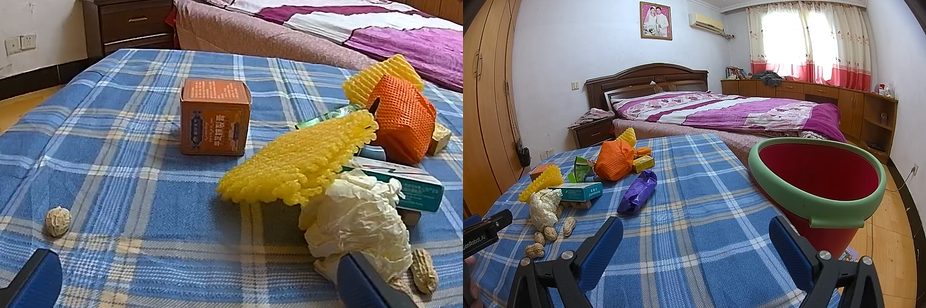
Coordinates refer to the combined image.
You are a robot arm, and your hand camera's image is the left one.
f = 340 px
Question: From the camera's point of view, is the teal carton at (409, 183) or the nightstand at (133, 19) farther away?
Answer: nightstand

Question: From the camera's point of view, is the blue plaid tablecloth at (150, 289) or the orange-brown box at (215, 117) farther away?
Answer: orange-brown box

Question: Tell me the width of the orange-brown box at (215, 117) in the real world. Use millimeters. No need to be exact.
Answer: 49

